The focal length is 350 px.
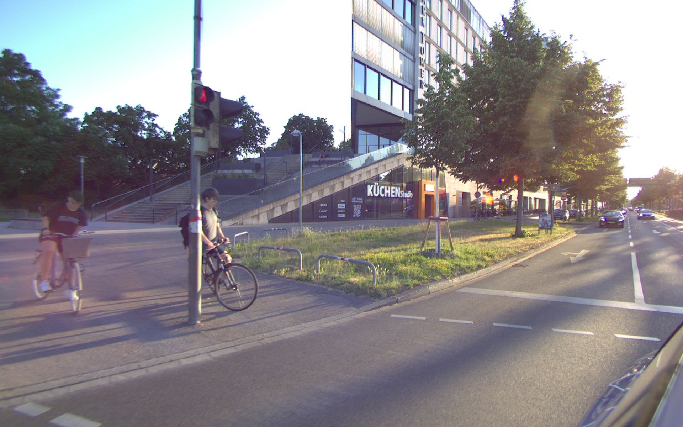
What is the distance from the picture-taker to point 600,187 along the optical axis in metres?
46.1

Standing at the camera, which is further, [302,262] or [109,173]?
[109,173]

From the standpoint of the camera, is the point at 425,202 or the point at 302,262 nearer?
the point at 302,262

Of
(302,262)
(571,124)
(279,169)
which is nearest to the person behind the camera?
(302,262)

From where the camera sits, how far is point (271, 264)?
840 centimetres

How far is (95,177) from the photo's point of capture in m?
40.9

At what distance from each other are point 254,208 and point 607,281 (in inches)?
731

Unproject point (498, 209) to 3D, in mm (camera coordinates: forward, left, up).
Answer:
(51746, -23608, -48)

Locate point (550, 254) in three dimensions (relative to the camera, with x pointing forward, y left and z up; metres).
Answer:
(12.41, -7.49, -1.54)

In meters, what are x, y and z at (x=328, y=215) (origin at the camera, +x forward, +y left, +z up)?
(27.37, 0.64, -0.46)

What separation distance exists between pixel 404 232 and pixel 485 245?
4703 mm

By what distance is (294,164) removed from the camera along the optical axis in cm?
3273

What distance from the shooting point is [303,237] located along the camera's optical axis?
45.1 ft

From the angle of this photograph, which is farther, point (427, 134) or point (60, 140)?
point (60, 140)

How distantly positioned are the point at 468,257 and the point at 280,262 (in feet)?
16.8

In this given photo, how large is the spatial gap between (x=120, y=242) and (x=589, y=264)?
15.1m

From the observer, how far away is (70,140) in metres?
36.9

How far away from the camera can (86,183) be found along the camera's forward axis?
40120 millimetres

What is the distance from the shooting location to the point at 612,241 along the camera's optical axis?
1741 centimetres

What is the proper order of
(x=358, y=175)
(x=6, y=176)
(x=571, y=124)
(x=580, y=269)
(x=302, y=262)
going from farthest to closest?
(x=6, y=176) > (x=358, y=175) > (x=571, y=124) > (x=580, y=269) > (x=302, y=262)

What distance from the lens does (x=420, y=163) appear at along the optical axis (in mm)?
10009

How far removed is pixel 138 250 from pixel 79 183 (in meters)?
38.4

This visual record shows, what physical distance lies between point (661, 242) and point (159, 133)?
51.3 metres
